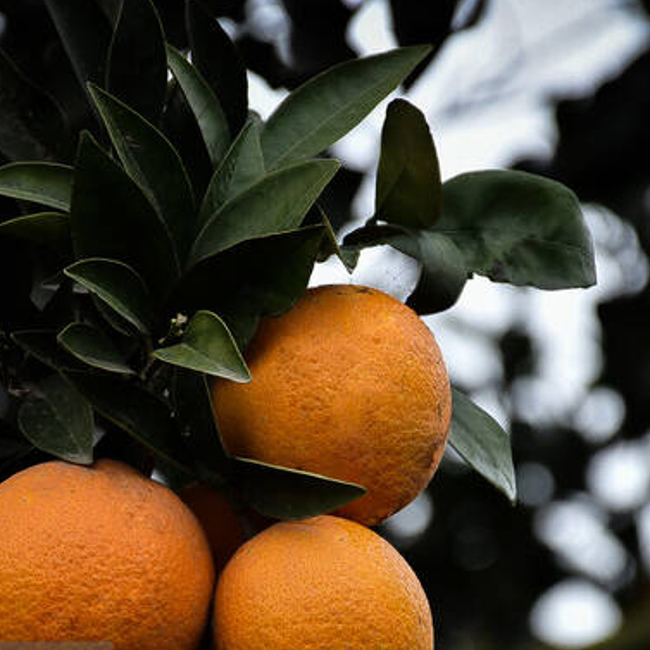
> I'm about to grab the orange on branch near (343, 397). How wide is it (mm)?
~68 millimetres
